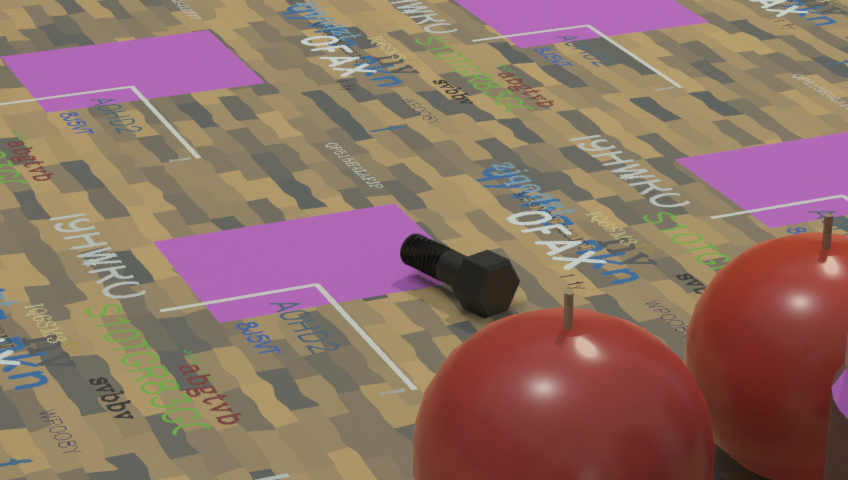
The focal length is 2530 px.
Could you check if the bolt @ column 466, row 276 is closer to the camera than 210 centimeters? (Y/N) Y
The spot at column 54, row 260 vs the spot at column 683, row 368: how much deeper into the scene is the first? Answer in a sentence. It's 21.3 centimeters farther away.
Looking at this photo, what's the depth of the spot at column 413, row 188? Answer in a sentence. The depth is 95.2 centimeters.
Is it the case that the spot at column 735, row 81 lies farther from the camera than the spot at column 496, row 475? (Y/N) Y
